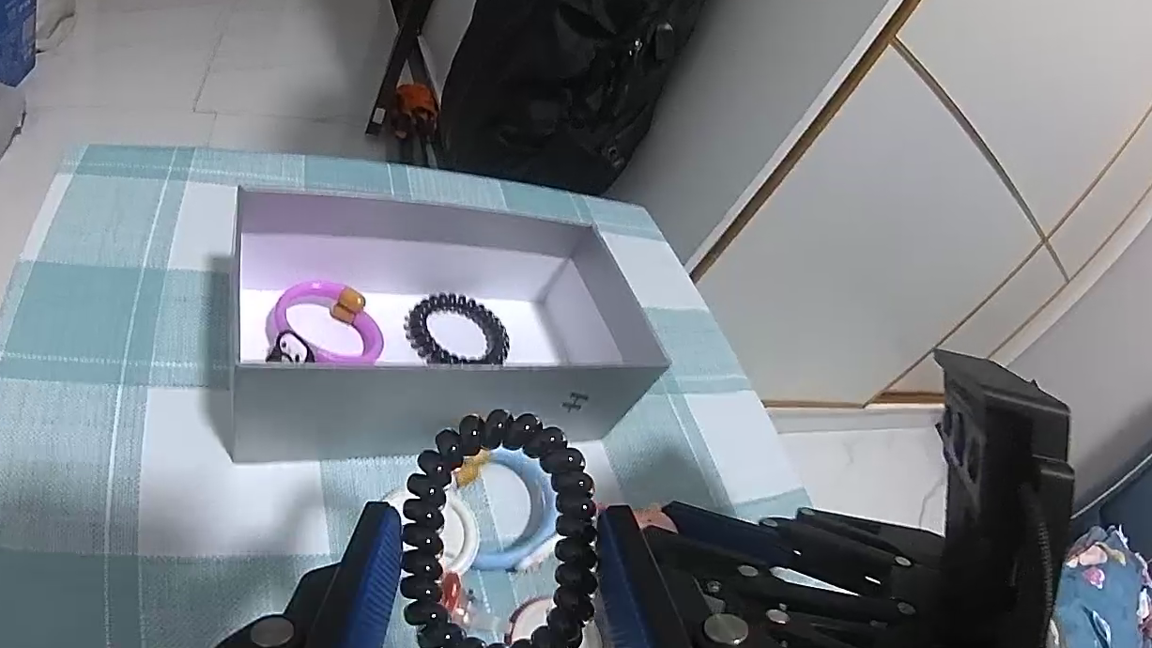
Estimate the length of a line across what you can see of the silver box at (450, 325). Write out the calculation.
Actual span ≈ 19.4 cm
Endpoints: (232, 325), (650, 325)
Span in the image = 650 - 232 = 418 px
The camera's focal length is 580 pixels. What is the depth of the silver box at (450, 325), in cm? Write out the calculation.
Depth = focal length × actual span / span in the image = 580 × 19.4 / 418 = 26.9 cm
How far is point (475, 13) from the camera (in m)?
0.619
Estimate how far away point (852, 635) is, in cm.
13.9
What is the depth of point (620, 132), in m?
0.525
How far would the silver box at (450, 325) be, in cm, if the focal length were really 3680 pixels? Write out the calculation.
Depth = focal length × actual span / span in the image = 3680 × 19.4 / 418 = 170.8 cm
